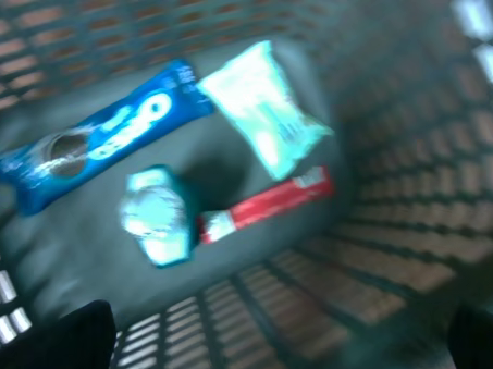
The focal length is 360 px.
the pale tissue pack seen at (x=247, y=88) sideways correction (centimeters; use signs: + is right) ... -3.5
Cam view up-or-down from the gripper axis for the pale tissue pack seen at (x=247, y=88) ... up
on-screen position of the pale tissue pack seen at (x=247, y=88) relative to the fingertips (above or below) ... above
